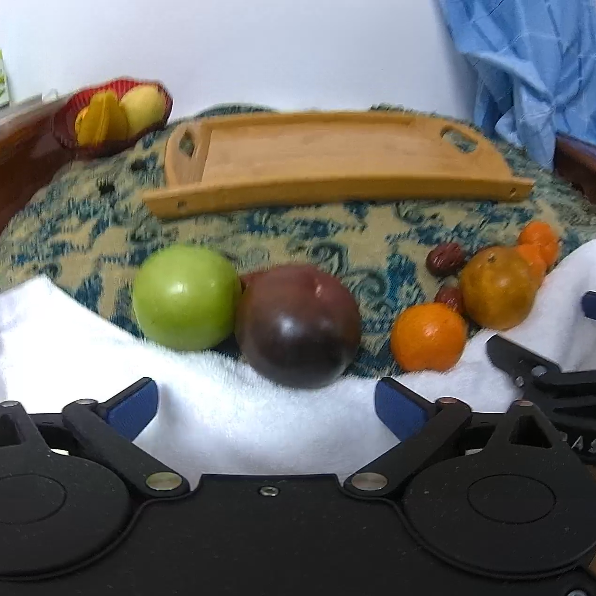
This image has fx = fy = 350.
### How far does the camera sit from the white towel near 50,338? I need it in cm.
Roughly 18.6 cm from the viewpoint.

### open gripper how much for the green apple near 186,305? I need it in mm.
54 mm

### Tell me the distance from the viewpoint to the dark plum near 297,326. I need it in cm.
That's 15.1 cm.

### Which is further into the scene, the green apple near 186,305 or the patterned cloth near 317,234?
The patterned cloth is the farther one.

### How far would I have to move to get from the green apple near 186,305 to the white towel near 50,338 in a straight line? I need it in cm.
Looks like 10.2 cm.

